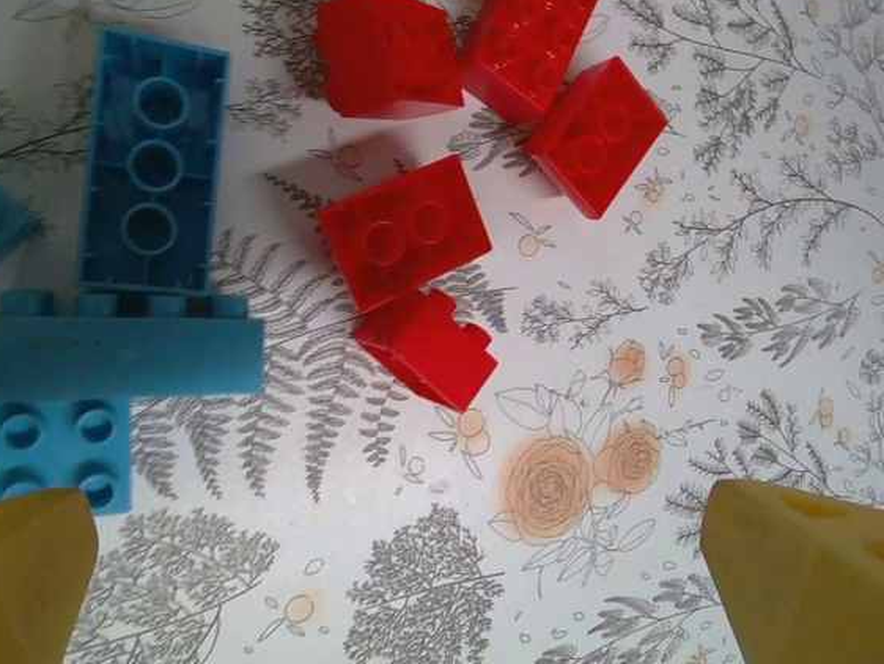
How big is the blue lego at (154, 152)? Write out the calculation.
Physical span ~ 6.3 cm
Opposite edges: (142, 289), (164, 40)
Apparent span = sqrt((164 - 142)**2 + (289 - 40)**2) = 250 px
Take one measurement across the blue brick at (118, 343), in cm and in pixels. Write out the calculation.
Physical span ~ 2.5 cm
Opposite edges: (118, 296), (118, 397)
Apparent span = 397 - 296 = 101 px
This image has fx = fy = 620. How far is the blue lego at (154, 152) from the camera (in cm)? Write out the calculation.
Depth = focal length * physical span / apparent span = 620 * 6.3 / 250 = 15.6 cm
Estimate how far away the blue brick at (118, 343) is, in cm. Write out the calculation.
Depth = focal length * physical span / apparent span = 620 * 2.5 / 101 = 15.3 cm
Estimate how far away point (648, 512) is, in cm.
24.8
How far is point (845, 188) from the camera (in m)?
0.291
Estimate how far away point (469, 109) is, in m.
0.212
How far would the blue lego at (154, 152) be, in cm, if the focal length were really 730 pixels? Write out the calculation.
Depth = focal length * physical span / apparent span = 730 * 6.3 / 250 = 18.4 cm
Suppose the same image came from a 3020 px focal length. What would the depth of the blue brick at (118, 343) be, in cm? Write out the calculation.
Depth = focal length * physical span / apparent span = 3020 * 2.5 / 101 = 74.8 cm
